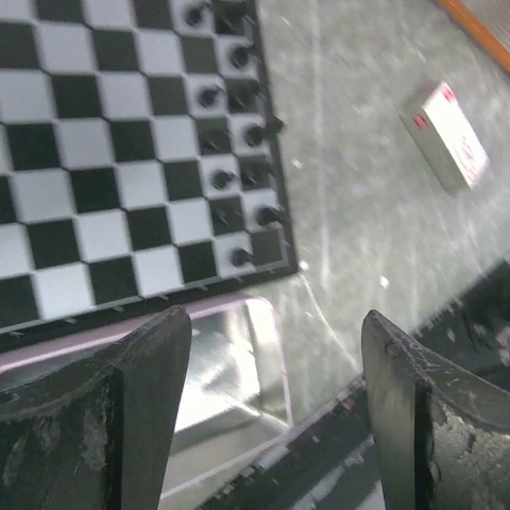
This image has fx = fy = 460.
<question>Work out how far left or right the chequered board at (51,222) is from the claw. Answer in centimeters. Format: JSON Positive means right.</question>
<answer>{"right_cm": -15.2}</answer>
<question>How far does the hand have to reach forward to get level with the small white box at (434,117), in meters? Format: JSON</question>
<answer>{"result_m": 0.344}</answer>
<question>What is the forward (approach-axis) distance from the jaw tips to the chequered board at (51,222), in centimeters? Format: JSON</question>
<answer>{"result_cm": 12.3}</answer>
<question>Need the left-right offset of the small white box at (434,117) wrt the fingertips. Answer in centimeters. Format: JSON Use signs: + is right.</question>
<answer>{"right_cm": 15.2}</answer>
